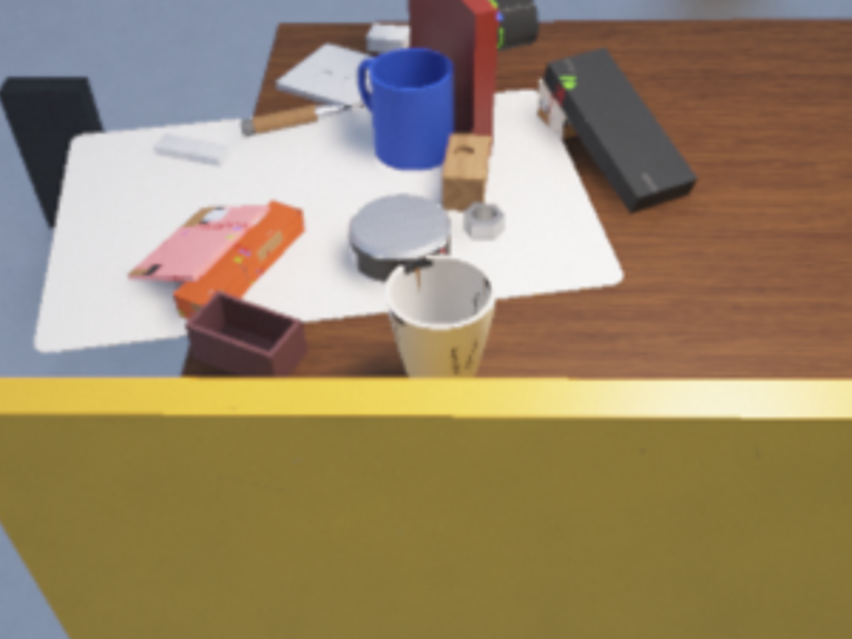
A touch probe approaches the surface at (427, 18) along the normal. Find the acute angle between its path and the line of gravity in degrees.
90 degrees

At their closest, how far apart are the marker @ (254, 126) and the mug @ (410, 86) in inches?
1.1 in

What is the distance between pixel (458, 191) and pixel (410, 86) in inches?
5.6 in

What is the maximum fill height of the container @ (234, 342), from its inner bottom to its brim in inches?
1.2 in

